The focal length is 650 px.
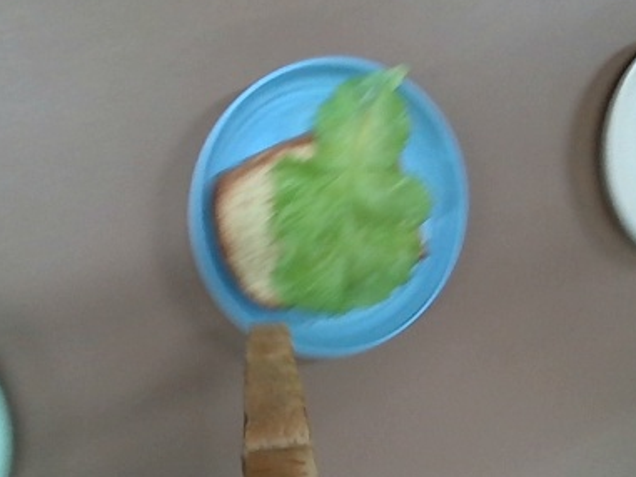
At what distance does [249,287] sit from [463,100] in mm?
214

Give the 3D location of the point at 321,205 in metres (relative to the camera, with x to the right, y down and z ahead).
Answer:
(0.002, -0.020, 0.421)

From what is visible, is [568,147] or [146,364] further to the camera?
[568,147]

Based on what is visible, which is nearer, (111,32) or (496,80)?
(111,32)

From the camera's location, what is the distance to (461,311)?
0.51 m

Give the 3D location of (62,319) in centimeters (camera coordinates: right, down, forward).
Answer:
(-16.1, 5.1, 40.4)

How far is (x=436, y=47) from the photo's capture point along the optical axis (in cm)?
48.1

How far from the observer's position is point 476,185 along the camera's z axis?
50.5 centimetres

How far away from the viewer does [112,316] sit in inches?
16.37

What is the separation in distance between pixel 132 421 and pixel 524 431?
0.33 meters

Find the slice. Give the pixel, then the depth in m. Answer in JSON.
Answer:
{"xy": [276, 434], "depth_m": 0.165}

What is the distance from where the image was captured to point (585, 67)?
1.739 ft

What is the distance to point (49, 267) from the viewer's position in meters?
0.40

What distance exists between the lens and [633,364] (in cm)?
58.4

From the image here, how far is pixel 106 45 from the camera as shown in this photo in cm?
40.2

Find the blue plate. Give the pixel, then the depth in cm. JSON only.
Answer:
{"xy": [443, 165], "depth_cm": 47.7}

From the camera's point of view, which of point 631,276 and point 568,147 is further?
point 631,276

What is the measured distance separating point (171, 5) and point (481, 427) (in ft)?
1.30

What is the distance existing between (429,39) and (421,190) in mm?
115
